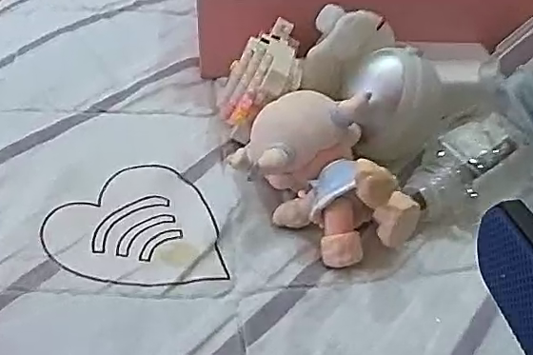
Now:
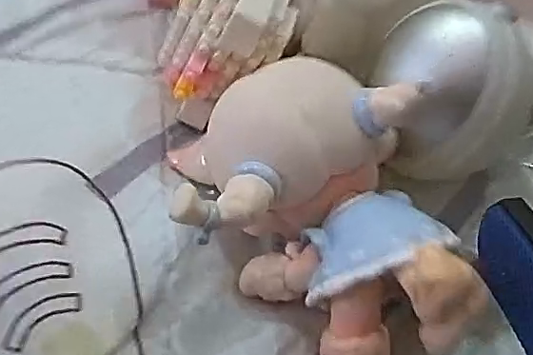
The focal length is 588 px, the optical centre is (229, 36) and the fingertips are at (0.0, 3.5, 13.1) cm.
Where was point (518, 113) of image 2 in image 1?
[430, 108]
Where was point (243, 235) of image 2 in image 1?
[272, 190]
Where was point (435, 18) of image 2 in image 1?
[374, 60]
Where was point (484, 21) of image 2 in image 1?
[400, 57]
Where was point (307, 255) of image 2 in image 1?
[310, 194]
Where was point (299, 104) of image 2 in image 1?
[300, 112]
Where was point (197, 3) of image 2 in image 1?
[245, 66]
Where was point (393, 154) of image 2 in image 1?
[360, 139]
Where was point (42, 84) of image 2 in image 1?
[141, 125]
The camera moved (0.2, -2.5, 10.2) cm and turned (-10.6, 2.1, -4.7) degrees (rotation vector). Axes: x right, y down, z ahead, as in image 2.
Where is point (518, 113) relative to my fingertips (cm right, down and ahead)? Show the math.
Same point in image 1: (430, 108)
Lens distortion: too large to triangulate
Depth ≈ 12.9 cm
Right of the camera ≈ 7.0 cm
Down from the camera ≈ 1.9 cm
From the fingertips = (right, down, depth) - fingertips = (7.0, 1.9, 12.9) - (0.0, 3.5, 13.1) = (7.0, -1.6, -0.2) cm
Would the fingertips close on that exact spot? no
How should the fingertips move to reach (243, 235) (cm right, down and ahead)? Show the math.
Same point in image 1: (272, 190)
Lens distortion: small
Corrected for the turn = (272, 190) rotated by (10.6, -2.1, 4.7) degrees = (241, 80)
Shift in y = 80 - 235 = -155 px
Pixels from centre = 80 - 36 = 44 px
Depth = (focal length * move down - pixels from centre * move ahead) / shift = (588 * (-2.5) - 44 * 10.2) / (-155) = (-1470 - 448.8) / (-155) = -1918.8 / (-155) = 12.4 cm
Right of the camera ≈ 0.3 cm
Down from the camera ≈ 4.4 cm
From the fingertips = (right, down, depth) - fingertips = (0.3, 4.4, 12.4) - (0.0, 3.5, 13.1) = (0.3, 0.9, -0.7) cm
Would the fingertips close on that exact spot? yes
